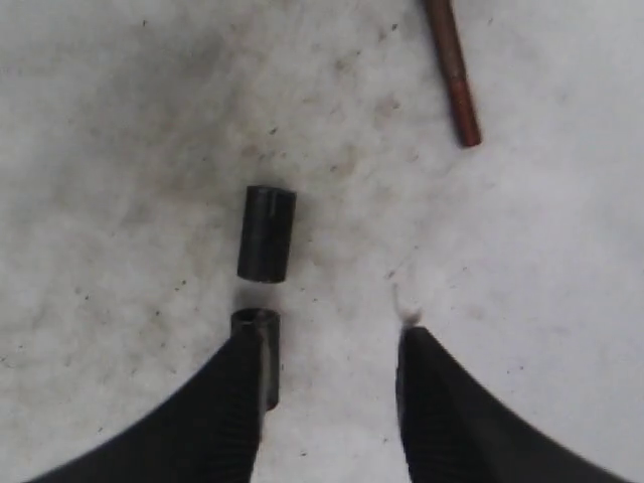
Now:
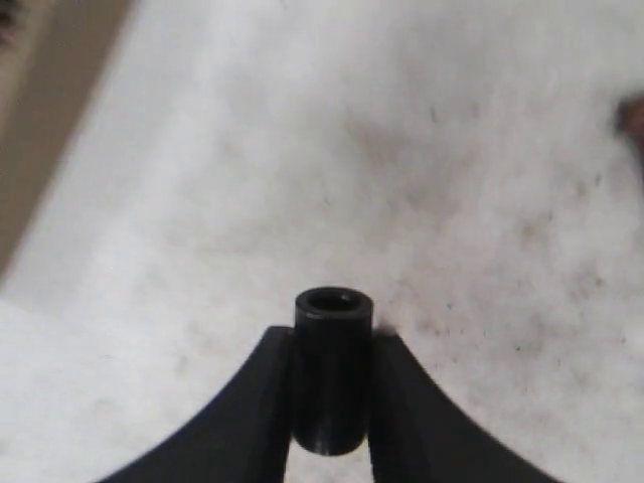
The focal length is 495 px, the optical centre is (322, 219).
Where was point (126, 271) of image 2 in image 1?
out of view
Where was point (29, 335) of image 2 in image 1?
out of view
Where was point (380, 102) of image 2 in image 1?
out of view
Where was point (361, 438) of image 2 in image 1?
on the gripper
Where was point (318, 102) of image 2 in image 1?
out of view
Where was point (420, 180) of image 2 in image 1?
out of view
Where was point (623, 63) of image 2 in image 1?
out of view
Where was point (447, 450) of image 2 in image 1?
on the gripper
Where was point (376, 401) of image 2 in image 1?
on the gripper
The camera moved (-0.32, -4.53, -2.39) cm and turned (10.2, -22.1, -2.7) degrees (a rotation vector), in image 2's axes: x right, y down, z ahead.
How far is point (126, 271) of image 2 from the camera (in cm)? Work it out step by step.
Match in image 1: out of view, so can't triangulate
Depth by eye ≈ 22.4 cm
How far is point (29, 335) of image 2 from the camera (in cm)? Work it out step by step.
Match in image 1: out of view, so can't triangulate
Depth by eye ≈ 23.3 cm
